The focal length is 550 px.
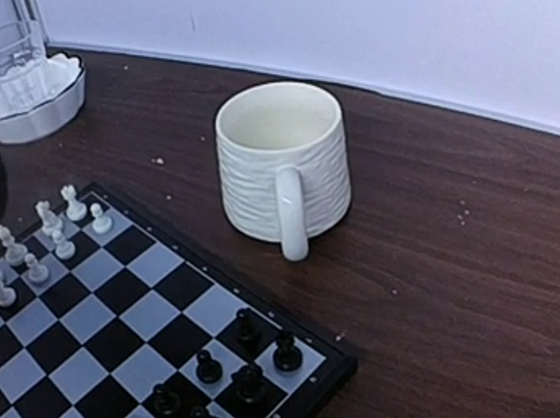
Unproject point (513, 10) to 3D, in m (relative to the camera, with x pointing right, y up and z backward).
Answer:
(0.219, 0.189, -0.466)

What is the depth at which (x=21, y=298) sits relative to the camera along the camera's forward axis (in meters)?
0.377

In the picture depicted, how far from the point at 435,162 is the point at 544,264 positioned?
0.138 meters

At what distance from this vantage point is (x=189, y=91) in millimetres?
597

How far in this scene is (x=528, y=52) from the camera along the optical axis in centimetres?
48.5

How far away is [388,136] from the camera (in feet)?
1.646

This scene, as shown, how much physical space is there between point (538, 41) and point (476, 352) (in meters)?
0.315

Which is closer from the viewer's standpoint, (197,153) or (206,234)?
(206,234)

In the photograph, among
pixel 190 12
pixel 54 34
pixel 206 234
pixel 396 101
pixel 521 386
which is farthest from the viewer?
pixel 54 34

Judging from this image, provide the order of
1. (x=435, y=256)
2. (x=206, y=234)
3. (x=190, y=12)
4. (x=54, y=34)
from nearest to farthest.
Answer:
(x=435, y=256)
(x=206, y=234)
(x=190, y=12)
(x=54, y=34)

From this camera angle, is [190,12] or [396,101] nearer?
[396,101]

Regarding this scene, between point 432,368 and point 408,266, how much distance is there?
3.36 inches

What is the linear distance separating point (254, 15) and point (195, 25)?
3.45 inches

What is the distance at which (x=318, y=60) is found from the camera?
0.608m

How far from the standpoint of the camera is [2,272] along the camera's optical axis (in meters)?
0.397

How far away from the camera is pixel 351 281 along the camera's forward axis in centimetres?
38.4

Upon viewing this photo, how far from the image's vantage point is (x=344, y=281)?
0.385m

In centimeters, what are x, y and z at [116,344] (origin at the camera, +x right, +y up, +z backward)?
(-10.7, -8.8, -34.2)

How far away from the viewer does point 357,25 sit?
21.89 inches

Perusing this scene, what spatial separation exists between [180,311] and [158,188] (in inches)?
6.08

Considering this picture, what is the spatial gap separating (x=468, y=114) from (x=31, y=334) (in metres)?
0.437

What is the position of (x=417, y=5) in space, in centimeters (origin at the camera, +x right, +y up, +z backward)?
(13.6, 20.3, -51.1)

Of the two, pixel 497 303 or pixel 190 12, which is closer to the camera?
pixel 497 303
